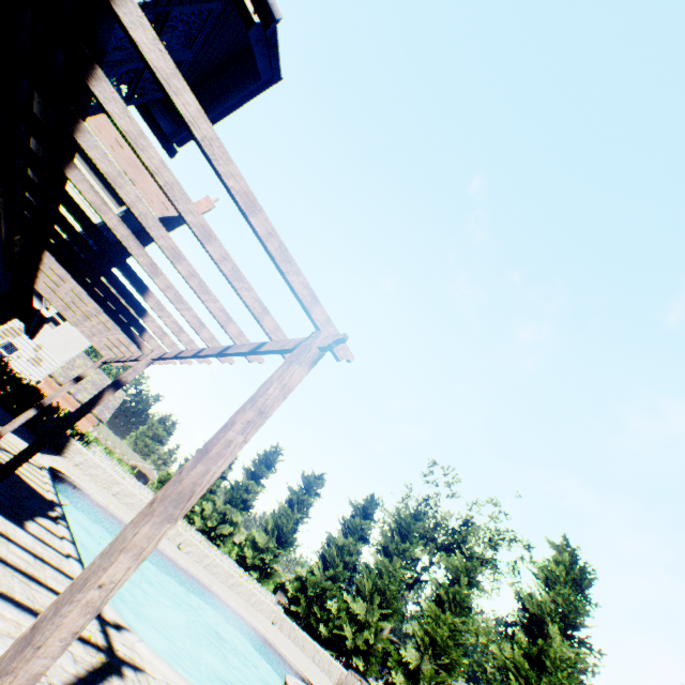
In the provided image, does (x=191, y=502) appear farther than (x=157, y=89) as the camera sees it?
No

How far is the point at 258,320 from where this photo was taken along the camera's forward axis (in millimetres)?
3449

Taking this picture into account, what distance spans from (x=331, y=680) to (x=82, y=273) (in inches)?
989

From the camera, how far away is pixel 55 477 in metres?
12.5

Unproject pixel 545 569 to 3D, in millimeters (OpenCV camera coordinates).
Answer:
(12232, 13717, 20656)

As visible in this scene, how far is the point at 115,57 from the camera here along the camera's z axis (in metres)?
4.10

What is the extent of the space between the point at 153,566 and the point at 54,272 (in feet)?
45.5

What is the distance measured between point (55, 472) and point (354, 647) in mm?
21043

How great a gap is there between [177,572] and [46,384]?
34.5 m

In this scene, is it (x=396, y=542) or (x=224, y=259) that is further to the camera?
(x=396, y=542)

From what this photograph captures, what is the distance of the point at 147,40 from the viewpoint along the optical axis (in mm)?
2109

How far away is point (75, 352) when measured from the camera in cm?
2425

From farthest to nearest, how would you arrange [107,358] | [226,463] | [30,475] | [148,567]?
[148,567] > [107,358] > [30,475] > [226,463]

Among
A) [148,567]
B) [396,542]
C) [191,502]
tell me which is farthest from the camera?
[396,542]

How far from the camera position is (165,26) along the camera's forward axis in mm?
3965

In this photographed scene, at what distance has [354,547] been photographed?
2841 cm

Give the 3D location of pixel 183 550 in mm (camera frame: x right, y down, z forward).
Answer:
(-9513, 12460, 20500)

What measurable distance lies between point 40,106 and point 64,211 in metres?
7.75

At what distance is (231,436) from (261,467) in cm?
4270

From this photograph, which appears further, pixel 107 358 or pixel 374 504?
pixel 374 504

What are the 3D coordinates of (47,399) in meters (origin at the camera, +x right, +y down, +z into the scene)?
(-7.65, 1.49, 8.89)

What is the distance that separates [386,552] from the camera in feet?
86.2

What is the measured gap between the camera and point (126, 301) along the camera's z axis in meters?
5.43
